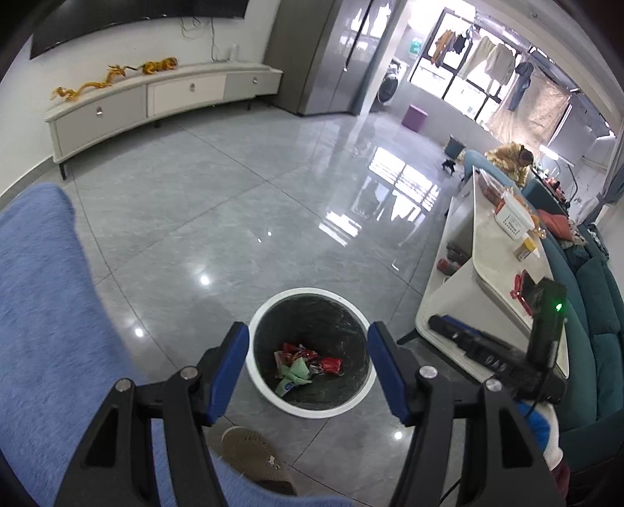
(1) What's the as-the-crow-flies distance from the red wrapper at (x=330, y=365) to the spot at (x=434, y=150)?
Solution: Close to 124.5 inches.
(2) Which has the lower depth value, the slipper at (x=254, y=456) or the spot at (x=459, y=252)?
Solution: Looks like the slipper at (x=254, y=456).
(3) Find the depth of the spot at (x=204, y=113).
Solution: I'd say 57.6 inches.
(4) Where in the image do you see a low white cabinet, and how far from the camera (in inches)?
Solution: (x=156, y=101), 38.4 inches
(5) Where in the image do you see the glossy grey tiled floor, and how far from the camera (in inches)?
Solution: (x=218, y=203), 35.7 inches
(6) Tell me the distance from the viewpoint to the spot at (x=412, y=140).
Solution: It's roughly 97.5 inches from the lens.
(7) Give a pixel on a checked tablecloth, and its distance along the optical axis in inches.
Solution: I can't see the checked tablecloth here.
